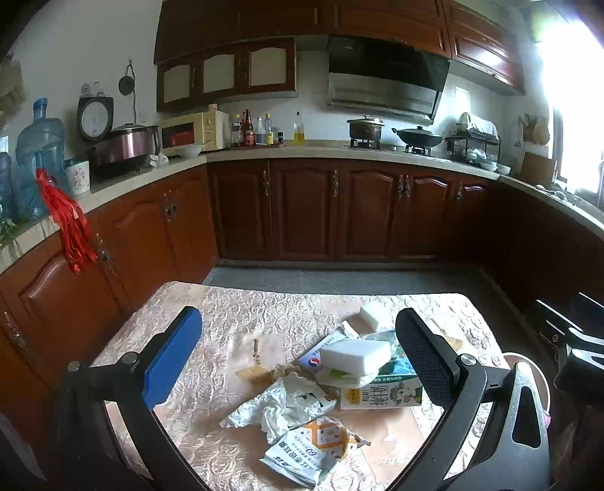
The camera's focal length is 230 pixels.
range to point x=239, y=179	4.3 feet.
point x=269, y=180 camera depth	4.3 feet.
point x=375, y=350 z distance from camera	0.9 feet.
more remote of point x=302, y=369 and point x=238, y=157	Point x=238, y=157.
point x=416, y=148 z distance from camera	4.7 feet.
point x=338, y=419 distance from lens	0.9 feet.
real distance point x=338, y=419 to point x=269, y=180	4.1 feet.
